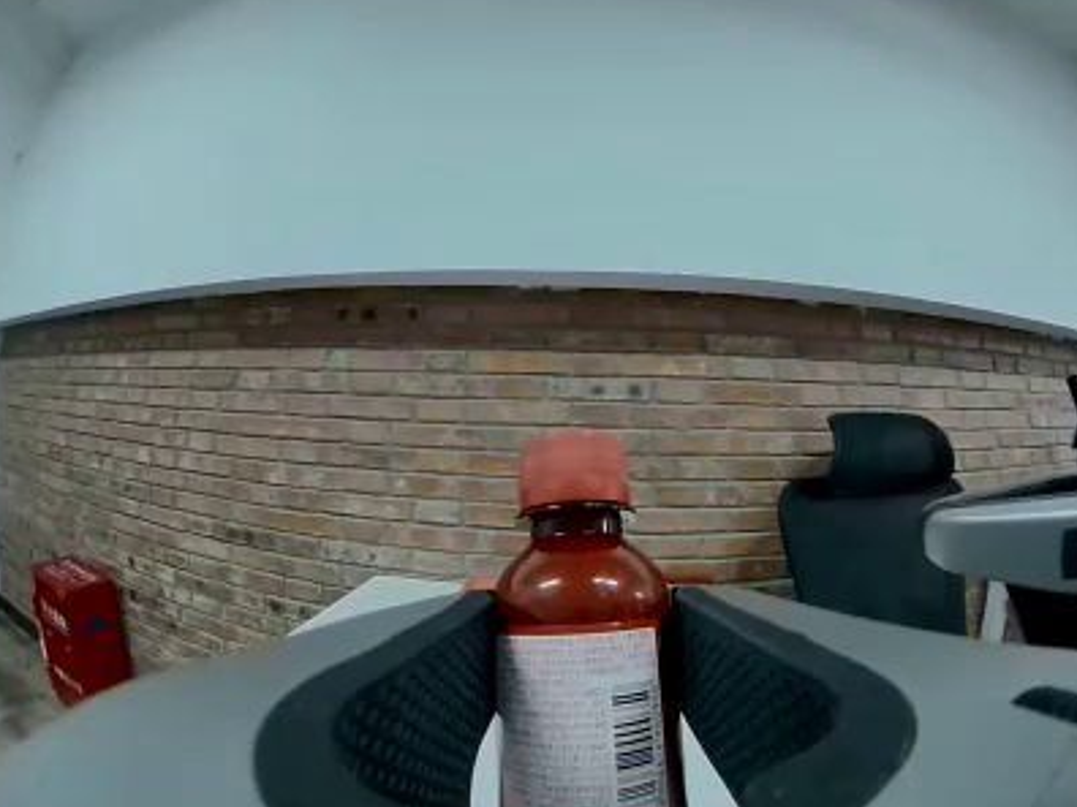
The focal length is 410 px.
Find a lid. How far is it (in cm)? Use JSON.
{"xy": [564, 465], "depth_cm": 9.7}
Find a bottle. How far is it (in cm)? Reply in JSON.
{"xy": [588, 724], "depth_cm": 7.5}
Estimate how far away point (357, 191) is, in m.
0.799
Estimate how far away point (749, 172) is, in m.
0.792
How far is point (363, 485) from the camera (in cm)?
87.1
